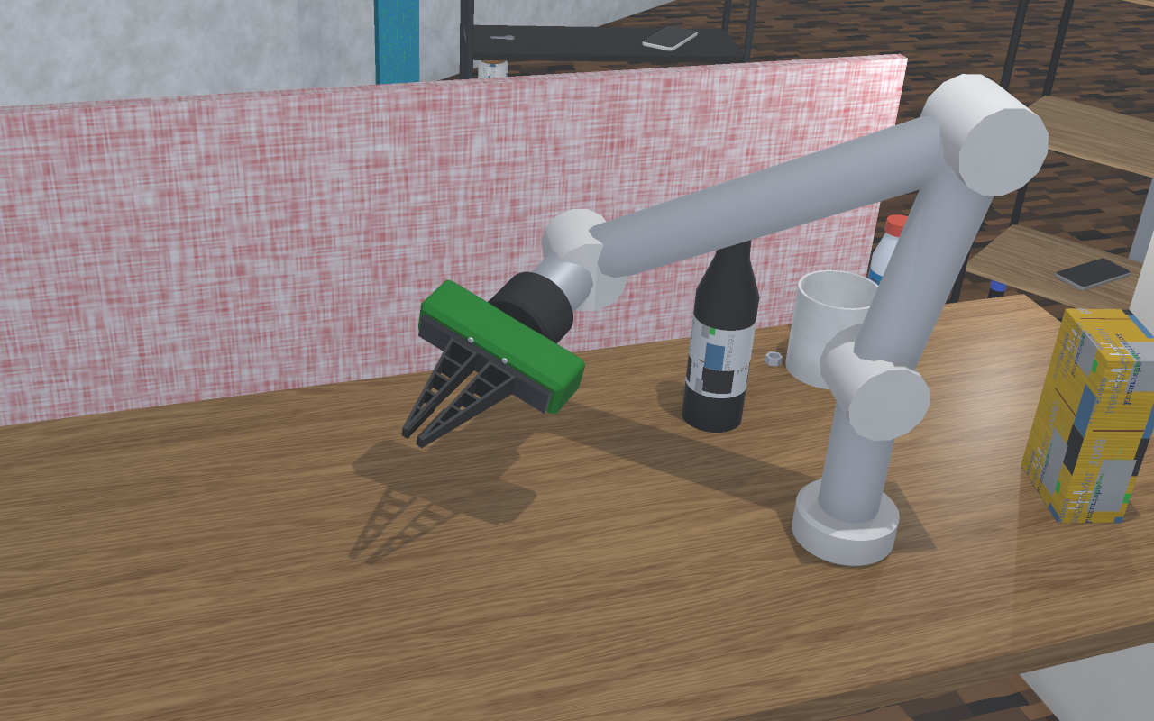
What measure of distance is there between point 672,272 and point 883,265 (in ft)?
1.509

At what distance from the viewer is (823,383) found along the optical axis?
135.8cm

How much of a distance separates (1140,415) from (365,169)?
915mm

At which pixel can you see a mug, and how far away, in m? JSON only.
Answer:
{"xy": [824, 318], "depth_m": 1.323}

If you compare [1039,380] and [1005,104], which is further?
[1039,380]

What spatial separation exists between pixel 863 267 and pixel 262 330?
86.8cm

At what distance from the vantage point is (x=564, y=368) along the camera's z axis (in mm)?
1073

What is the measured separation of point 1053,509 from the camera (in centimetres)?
119.1

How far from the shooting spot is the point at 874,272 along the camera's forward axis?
1.410m

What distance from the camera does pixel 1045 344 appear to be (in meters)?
1.470

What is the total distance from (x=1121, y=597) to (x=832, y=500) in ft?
0.837

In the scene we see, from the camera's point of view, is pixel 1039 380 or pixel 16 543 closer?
pixel 16 543

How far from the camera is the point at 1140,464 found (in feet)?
3.790

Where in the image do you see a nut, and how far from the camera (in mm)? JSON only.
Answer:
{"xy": [773, 359], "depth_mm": 1391}

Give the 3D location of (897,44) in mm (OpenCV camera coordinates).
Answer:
(1168, -1151, 4761)

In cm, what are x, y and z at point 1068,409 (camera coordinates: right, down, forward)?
(43.8, 4.4, 116.4)

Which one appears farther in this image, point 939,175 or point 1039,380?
point 1039,380

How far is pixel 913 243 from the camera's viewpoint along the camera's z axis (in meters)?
0.992

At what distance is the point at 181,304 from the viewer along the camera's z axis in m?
1.592
